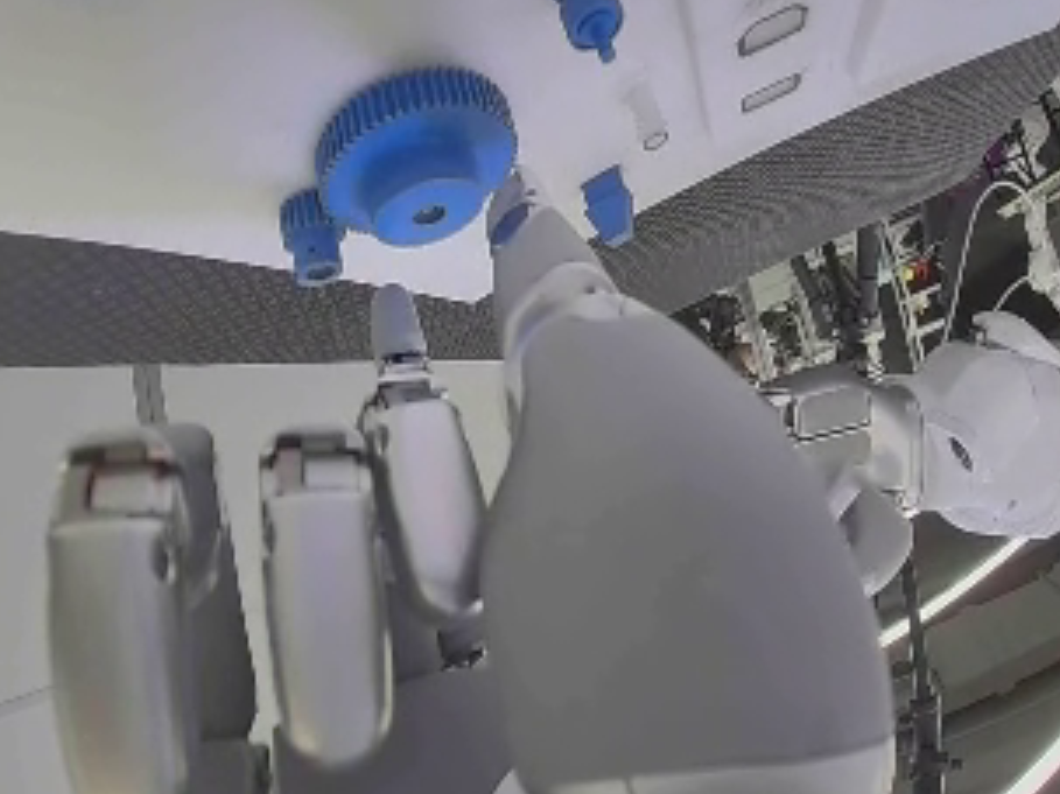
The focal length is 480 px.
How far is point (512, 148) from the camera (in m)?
0.14
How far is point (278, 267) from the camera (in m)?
0.18
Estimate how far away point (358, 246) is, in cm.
19.4
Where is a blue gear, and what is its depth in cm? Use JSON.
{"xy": [418, 155], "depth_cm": 12.3}
